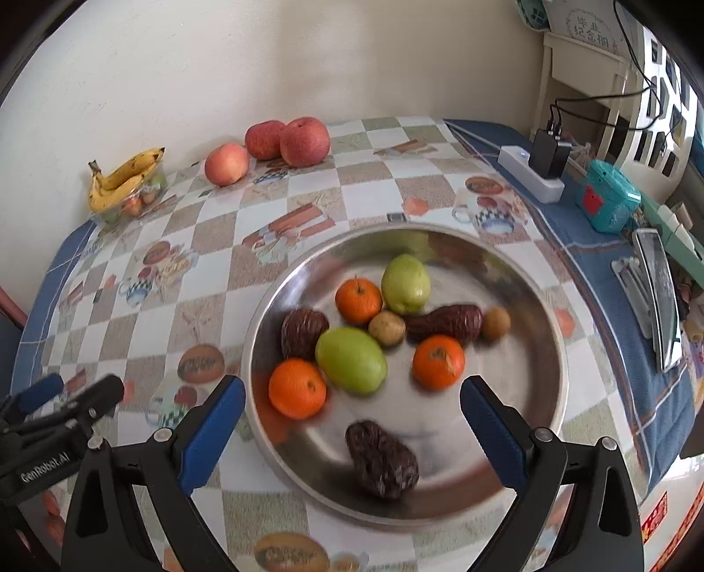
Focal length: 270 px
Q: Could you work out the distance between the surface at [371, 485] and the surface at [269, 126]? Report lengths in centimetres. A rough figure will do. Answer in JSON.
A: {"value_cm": 47}
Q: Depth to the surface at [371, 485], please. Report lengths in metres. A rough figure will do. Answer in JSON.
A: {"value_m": 0.13}
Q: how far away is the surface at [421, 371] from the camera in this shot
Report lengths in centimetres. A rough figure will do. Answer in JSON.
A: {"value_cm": 17}
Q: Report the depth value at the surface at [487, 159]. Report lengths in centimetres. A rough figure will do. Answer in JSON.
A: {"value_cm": 35}
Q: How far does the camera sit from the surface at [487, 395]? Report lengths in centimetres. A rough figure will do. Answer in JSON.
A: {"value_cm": 9}
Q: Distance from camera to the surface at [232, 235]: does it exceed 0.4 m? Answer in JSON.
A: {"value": false}
